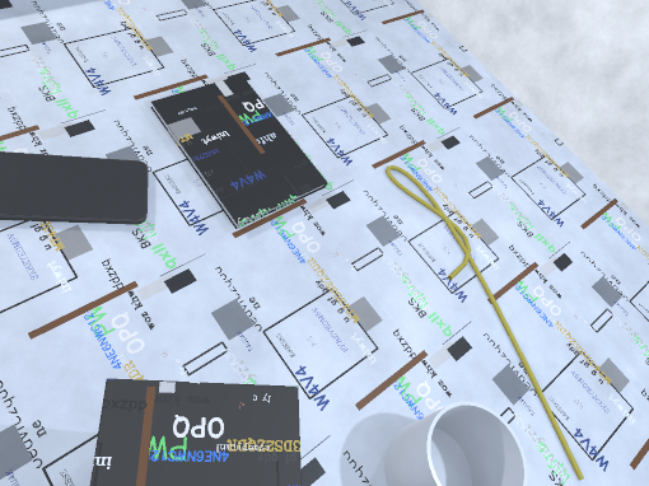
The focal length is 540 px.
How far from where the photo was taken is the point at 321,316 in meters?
0.521

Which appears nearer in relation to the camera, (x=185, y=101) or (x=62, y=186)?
(x=62, y=186)

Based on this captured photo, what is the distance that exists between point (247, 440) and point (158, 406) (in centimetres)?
4.8

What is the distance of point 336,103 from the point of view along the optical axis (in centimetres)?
67.7

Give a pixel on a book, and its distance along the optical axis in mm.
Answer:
[238, 149], 579 mm

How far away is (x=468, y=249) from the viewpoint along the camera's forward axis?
615mm

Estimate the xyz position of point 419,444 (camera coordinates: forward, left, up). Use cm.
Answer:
(41.9, -7.2, -15.4)

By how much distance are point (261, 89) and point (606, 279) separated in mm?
477

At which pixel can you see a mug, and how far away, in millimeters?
(461, 465), 487 millimeters

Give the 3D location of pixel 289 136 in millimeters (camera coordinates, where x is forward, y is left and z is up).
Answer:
(611, 40, 123)

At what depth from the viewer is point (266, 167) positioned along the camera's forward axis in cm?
57.9

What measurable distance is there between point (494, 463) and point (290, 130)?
40.2cm

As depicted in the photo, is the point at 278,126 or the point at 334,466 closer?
the point at 334,466

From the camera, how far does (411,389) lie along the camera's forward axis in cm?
51.3

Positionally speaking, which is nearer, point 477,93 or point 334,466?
point 334,466

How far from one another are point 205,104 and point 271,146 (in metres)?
0.090

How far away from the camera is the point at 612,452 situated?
21.57 inches

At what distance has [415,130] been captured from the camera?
27.44 inches

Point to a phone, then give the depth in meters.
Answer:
(59, 188), 0.491 meters

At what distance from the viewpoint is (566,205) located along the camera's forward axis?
0.713m
